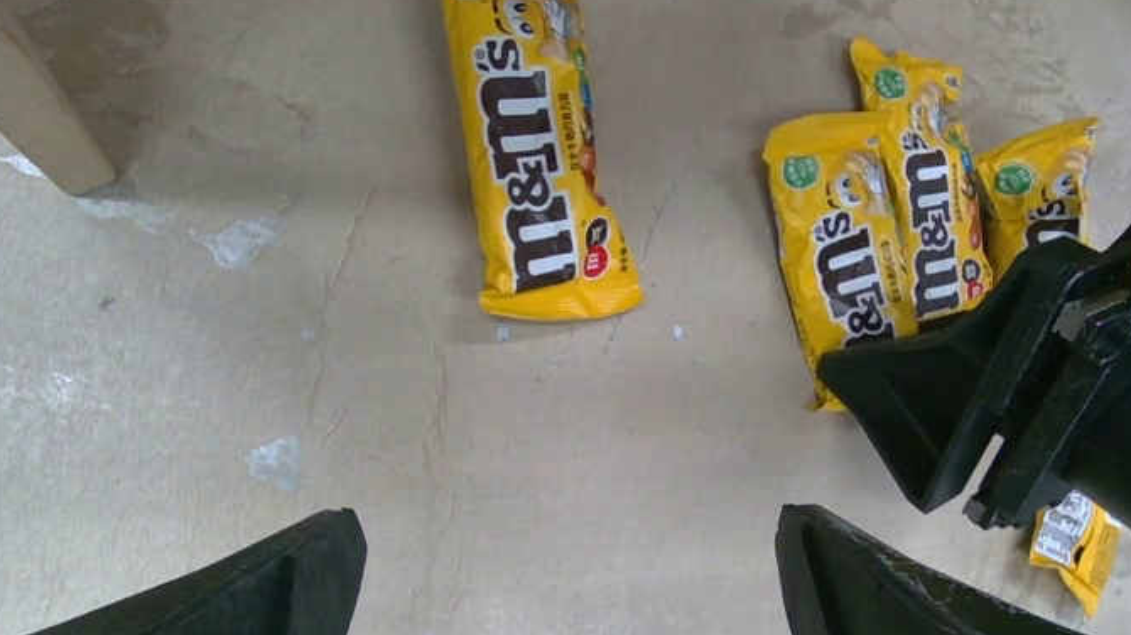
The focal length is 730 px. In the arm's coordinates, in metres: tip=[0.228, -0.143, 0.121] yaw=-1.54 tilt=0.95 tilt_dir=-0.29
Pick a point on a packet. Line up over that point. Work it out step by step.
Packet: at (843, 272)
Spot straight below the gripper: (453, 490)
Offset right in the picture ≈ 0.151 m
Offset up in the picture ≈ 0.085 m
Picture right, in the arm's axes = (cos(yaw), sin(yaw)) = (cos(-1.54), sin(-1.54)) = (0.031, -1.000)
Picture up, in the arm's axes = (-sin(yaw), cos(yaw)) = (1.000, 0.031)
Move = offset right × picture right + offset up × picture up = 0.151 × (0.031, -1.000) + 0.085 × (1.000, 0.031) = (0.090, -0.148) m
Goal = tip + move = (0.228, -0.143) + (0.090, -0.148) = (0.318, -0.291) m
Distance to move = √(0.090² + (-0.148)²) = 0.173 m
Lined up before moving (within 0.02 m)? 0.173 ≥ 0.02, so no
